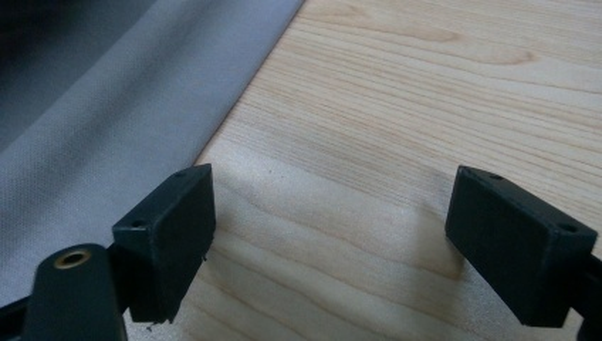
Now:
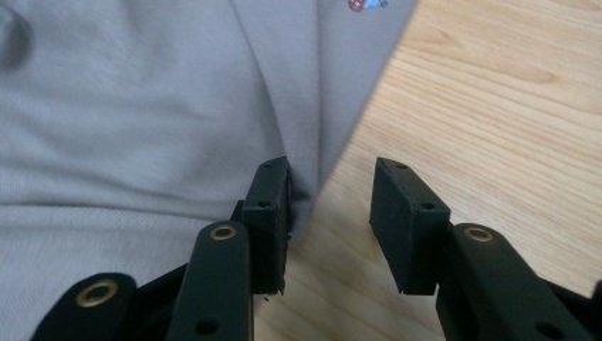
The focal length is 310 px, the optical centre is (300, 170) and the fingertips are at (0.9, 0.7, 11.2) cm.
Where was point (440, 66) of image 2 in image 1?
[348, 34]
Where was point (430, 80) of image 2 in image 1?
[337, 46]
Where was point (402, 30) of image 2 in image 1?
[304, 7]
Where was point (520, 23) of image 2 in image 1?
out of view
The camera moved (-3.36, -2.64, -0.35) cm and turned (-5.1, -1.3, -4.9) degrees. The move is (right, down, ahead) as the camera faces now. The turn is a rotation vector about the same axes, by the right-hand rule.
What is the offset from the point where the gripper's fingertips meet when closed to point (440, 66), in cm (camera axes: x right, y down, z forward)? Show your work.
Match in image 1: (348, 34)
Lens distortion: small
With the camera's turn undone = (348, 34) rotated by (5.1, 1.3, 4.9) degrees = (371, 4)
Shift in x = 371 - 440 = -69 px
Pixels from centre = 371 - 300 = 71 px
Depth = (focal length · move right - pixels from centre · move ahead) / shift = (310 · (-3.36) - 71 · (-0.35)) / (-69) = (-1041.6 - (-24.85)) / (-69) = -1016.75 / (-69) = 14.7 cm
Right of the camera = (x - centre x) · depth / focal length = (440 - 300) · 14.7 / 310 = 6.6 cm
Down from the camera = (y - centre y) · depth / focal length = (66 - 170) · 14.7 / 310 = -4.9 cm
Offset = (right, down, depth) - fingertips = (6.6, -4.9, 14.7) - (0.9, 0.7, 11.2) = (5.7, -5.6, 3.5) cm
Between the fingers? no
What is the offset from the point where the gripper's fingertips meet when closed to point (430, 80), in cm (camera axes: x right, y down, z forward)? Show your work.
Match in image 1: (337, 46)
Lens distortion: small
With the camera's turn undone = (337, 46) rotated by (5.1, 1.3, 4.9) degrees = (358, 16)
Shift in x = 358 - 430 = -72 px
Pixels from centre = 358 - 300 = 58 px
Depth = (focal length · move right - pixels from centre · move ahead) / shift = (310 · (-3.36) - 58 · (-0.35)) / (-72) = (-1041.6 - (-20.3)) / (-72) = -1021.3 / (-72) = 14.2 cm
Right of the camera = (x - centre x) · depth / focal length = (430 - 300) · 14.2 / 310 = 6.0 cm
Down from the camera = (y - centre y) · depth / focal length = (80 - 170) · 14.2 / 310 = -4.1 cm
Offset = (right, down, depth) - fingertips = (6.0, -4.1, 14.2) - (0.9, 0.7, 11.2) = (5.1, -4.8, 3.0) cm
Between the fingers? no
